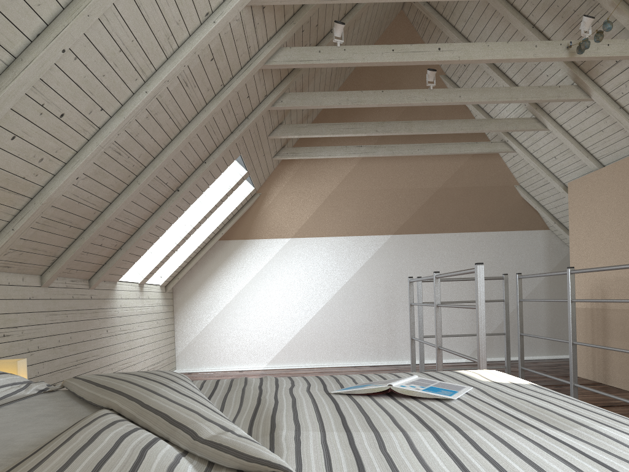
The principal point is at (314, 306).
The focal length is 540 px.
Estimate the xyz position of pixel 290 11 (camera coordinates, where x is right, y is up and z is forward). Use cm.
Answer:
(-11, 142, 260)

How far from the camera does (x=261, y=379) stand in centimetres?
155

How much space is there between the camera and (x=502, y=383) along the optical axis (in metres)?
1.40

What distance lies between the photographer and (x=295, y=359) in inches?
212

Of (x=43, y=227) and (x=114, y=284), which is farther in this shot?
(x=114, y=284)

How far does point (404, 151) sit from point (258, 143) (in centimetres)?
134

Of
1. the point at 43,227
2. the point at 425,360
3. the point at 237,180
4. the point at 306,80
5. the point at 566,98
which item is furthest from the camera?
the point at 425,360

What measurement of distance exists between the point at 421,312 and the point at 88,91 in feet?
9.23

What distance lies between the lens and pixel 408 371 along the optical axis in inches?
192

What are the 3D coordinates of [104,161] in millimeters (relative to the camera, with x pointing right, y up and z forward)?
(-883, 607, 2274)

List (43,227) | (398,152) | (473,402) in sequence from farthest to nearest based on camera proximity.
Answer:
(398,152) → (43,227) → (473,402)

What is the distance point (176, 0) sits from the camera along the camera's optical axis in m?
1.81

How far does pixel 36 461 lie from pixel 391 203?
476 centimetres

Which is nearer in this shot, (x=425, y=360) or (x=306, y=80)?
(x=306, y=80)

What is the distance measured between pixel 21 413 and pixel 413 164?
428cm

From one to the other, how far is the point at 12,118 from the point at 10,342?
1.11m

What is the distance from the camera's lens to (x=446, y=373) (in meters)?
1.63

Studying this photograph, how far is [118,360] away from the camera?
3699 mm

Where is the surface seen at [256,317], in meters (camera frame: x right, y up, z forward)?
(-0.58, -0.11, 5.36)

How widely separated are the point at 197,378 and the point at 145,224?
202 cm

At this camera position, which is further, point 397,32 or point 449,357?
point 449,357

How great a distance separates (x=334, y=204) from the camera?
516 centimetres

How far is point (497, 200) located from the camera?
5.20 m
